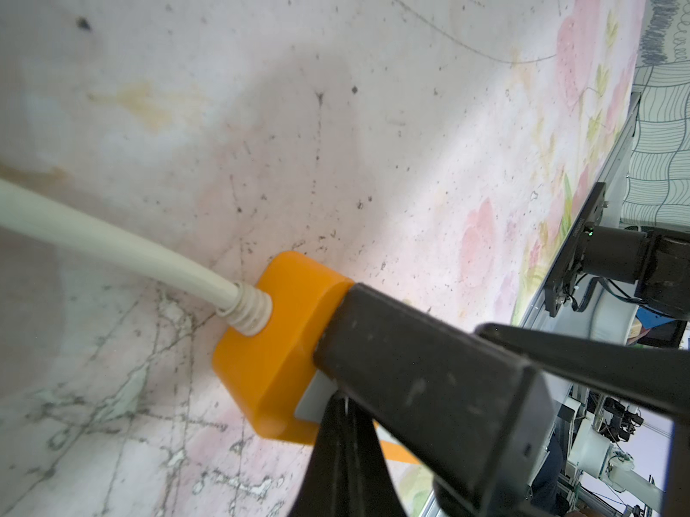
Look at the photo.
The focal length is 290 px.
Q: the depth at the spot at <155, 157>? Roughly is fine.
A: The camera is 7cm from the spot at <155, 157>.
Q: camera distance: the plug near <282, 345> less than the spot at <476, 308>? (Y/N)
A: Y
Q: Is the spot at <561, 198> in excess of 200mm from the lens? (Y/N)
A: Y
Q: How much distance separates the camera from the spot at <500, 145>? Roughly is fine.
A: Roughly 20cm.
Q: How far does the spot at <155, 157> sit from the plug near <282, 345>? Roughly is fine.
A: Best guess: 6cm.
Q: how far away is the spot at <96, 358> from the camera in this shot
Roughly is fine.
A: 8cm or so.
